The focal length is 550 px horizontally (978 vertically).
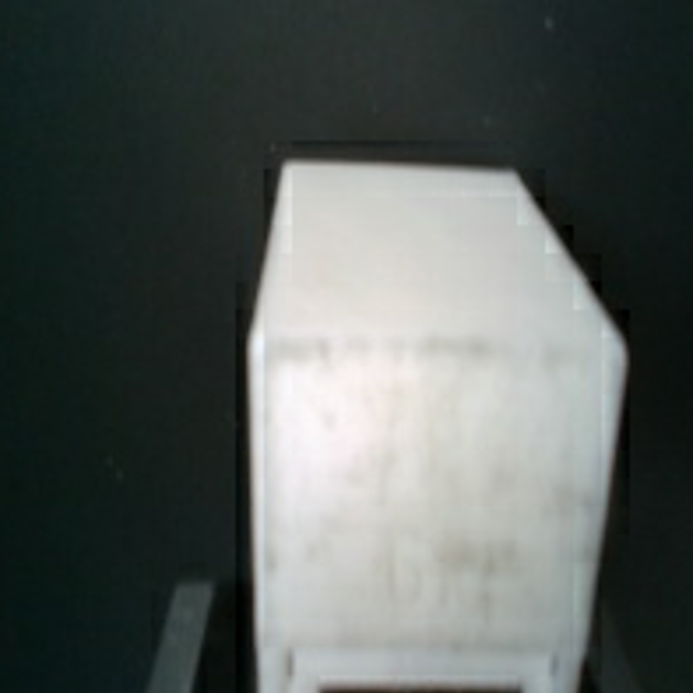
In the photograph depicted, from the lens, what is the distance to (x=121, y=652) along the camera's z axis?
0.401 ft

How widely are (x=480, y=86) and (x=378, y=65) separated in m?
0.014

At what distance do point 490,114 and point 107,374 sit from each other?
0.245 feet

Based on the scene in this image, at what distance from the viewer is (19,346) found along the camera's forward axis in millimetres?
112

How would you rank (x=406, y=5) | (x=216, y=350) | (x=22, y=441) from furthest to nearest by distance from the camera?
(x=22, y=441), (x=216, y=350), (x=406, y=5)

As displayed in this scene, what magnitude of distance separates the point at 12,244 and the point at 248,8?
5.8 cm

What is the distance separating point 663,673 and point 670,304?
0.032 m

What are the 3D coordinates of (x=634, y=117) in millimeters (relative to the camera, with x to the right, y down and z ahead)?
(35, -15, 66)

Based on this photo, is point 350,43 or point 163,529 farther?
point 163,529

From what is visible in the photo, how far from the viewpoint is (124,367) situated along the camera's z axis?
10.3 cm

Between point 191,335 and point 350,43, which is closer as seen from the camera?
point 350,43

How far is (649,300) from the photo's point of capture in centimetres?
7.0

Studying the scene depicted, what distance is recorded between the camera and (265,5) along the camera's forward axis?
0.258 feet

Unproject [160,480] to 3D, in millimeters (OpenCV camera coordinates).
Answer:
(-35, 14, 107)

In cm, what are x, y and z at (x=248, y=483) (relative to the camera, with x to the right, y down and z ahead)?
(-1.8, 1.4, 9.9)

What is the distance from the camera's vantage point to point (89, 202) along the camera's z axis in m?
0.097

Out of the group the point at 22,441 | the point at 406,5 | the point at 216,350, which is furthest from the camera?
the point at 22,441

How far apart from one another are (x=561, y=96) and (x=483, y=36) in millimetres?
10

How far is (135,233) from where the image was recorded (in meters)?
0.096

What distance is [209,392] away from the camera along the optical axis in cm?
9.8

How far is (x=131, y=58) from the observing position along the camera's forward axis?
0.088 m

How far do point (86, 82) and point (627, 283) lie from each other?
0.276 ft
